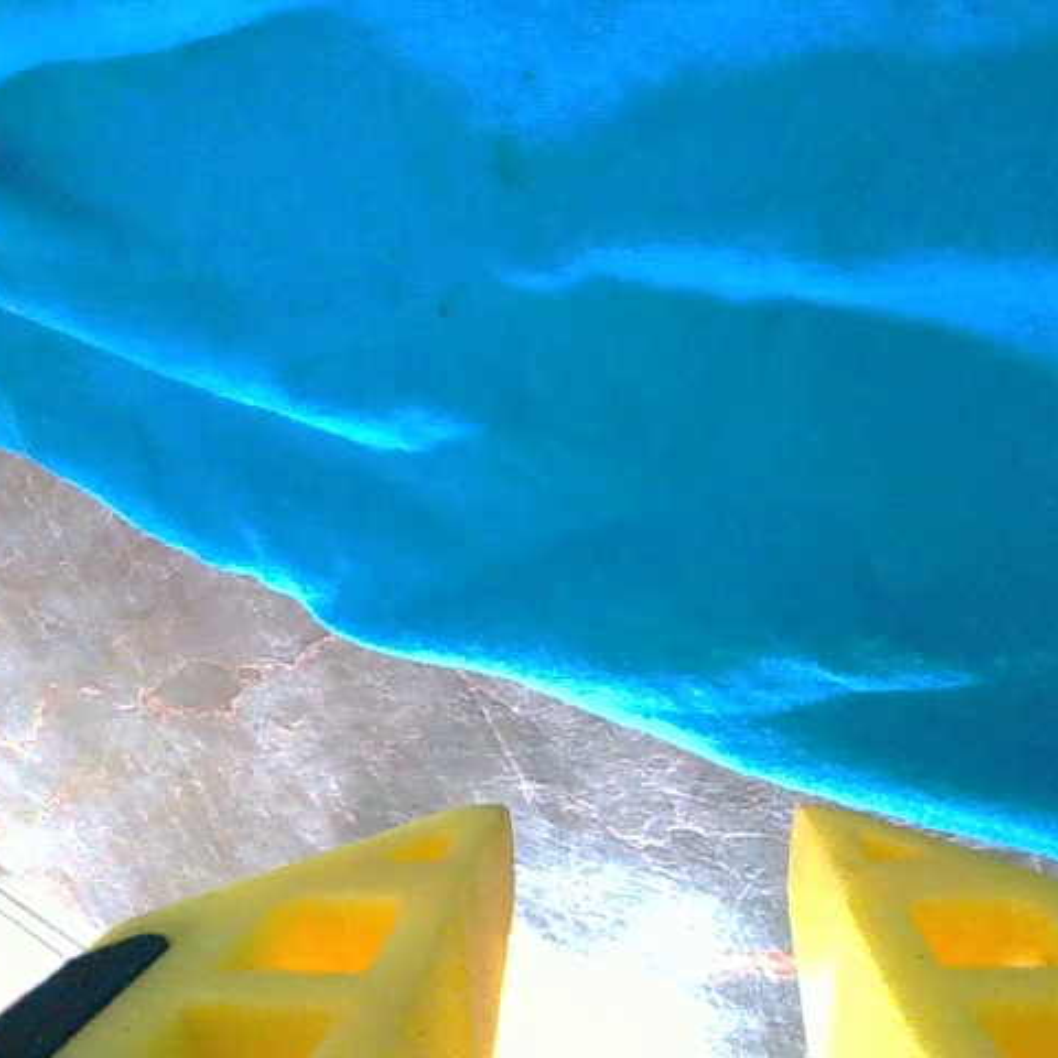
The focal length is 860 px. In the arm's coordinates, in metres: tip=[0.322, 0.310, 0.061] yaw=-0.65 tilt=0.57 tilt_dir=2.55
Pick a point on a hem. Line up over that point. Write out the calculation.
Hem: at (598, 706)
Where the gripper would land: (772, 698)
Gap right in the image ~ -0.026 m
Gap up in the image ~ -0.010 m
Image right, in the arm's axes = (cos(yaw), sin(yaw)) = (cos(-0.65), sin(-0.65)) = (0.796, -0.605)
Image up, in the arm's axes = (-sin(yaw), cos(yaw)) = (0.605, 0.796)
Move = gap right * image right + gap up * image up = -0.026 * (0.796, -0.605) + (-0.010) * (0.605, 0.796) = (-0.027, 0.008) m
New position = tip + move = (0.322, 0.310) + (-0.027, 0.008) = (0.295, 0.318) m
Length of the move = sqrt((-0.027)**2 + 0.008**2) = 0.028 m
Lined up before the move (within 0.02 m)? 0.028 >= 0.02, so no
